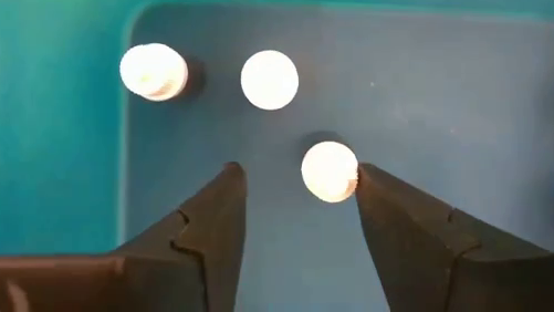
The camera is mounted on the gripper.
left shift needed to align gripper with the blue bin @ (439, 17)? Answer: No.
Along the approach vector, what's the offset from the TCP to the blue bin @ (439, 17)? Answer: Roughly 4.8 centimetres ahead of the tips.
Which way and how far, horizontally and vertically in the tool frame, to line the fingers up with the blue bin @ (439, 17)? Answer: The gripper should go 5.6 centimetres right and 4.3 centimetres up.
